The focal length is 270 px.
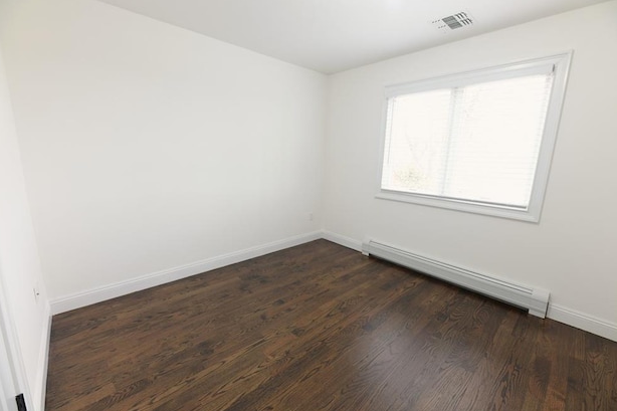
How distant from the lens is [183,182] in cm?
279

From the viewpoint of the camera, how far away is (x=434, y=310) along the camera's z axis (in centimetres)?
246

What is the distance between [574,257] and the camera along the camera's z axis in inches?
87.5

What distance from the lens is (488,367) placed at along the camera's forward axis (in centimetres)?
180

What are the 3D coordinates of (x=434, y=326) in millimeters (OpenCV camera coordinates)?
(1060, 1011, 2229)

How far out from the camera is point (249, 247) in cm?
352

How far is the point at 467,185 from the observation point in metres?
2.81

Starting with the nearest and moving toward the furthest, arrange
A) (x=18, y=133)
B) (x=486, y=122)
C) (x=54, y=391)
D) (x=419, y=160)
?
(x=54, y=391)
(x=18, y=133)
(x=486, y=122)
(x=419, y=160)

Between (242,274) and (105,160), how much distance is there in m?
1.71

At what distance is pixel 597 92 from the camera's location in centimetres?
202

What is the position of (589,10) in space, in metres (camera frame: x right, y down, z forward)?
(2.14, -1.48, 2.00)

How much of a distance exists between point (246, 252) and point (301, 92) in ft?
7.56

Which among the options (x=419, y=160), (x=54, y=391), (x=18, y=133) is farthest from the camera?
(x=419, y=160)

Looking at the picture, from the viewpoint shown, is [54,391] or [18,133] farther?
[18,133]

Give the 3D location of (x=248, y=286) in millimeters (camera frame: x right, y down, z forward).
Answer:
(-619, 848, 2799)

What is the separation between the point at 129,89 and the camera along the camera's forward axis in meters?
2.35

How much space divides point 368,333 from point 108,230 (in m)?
2.41

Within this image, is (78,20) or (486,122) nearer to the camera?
(78,20)

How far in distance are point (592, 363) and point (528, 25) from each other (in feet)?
8.84

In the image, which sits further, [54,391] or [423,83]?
[423,83]

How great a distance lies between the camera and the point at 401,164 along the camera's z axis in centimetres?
337

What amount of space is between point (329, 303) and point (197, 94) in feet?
8.05

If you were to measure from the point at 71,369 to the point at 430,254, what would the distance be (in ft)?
10.8
